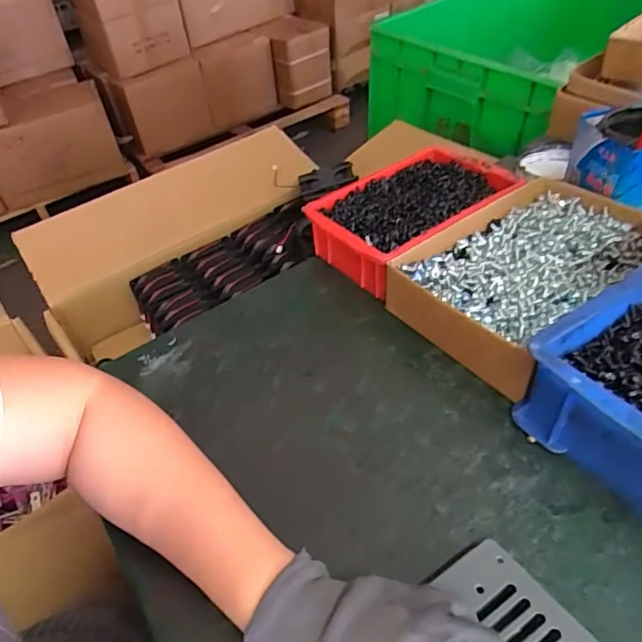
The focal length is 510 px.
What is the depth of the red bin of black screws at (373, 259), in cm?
55.7
